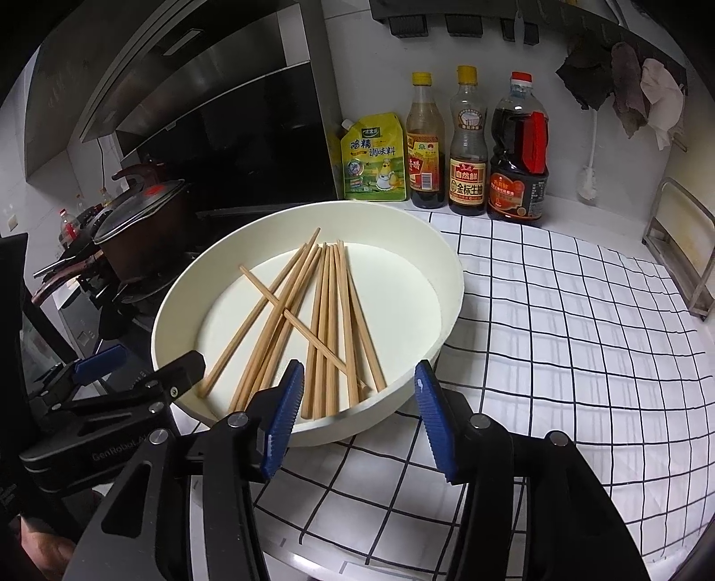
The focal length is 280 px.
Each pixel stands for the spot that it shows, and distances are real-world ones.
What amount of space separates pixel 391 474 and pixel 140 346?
380mm

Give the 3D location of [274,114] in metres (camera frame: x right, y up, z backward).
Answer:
(-0.157, 0.355, -0.404)

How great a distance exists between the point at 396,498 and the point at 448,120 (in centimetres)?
51.1

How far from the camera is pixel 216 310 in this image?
11.55 inches

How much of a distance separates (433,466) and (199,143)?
2.450ft

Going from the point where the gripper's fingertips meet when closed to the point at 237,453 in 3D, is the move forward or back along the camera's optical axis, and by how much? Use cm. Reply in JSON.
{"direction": "back", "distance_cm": 6.7}

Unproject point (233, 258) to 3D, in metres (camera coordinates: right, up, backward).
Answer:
(-0.160, 0.060, -0.320)

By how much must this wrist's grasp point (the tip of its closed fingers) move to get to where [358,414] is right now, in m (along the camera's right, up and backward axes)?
(-0.002, -0.021, -0.007)

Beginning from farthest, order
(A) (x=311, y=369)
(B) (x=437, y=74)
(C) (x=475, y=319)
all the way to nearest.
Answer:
(B) (x=437, y=74) → (C) (x=475, y=319) → (A) (x=311, y=369)

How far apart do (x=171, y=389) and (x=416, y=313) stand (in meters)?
0.207

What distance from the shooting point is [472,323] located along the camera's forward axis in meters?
0.262

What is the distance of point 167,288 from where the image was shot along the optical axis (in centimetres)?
32.5

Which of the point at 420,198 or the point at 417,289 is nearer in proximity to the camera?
the point at 417,289

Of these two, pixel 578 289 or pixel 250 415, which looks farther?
pixel 578 289

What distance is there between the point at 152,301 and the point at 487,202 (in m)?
0.566

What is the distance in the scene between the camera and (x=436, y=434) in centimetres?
7.8

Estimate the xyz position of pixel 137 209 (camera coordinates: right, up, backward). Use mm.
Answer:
(-311, 134, -275)

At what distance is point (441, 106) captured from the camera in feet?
1.179

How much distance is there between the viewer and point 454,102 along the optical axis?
1.032 feet

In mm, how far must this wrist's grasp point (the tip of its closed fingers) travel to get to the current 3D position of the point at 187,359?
97

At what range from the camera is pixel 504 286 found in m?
0.293

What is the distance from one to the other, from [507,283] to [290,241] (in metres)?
0.281

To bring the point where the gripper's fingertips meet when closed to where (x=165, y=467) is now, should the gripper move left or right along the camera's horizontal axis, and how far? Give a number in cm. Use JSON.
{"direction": "left", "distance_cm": 5.3}

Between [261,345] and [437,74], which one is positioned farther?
[437,74]

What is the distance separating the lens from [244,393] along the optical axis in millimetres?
202

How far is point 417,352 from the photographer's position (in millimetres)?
221

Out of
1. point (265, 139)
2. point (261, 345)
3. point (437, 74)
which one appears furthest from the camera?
point (265, 139)
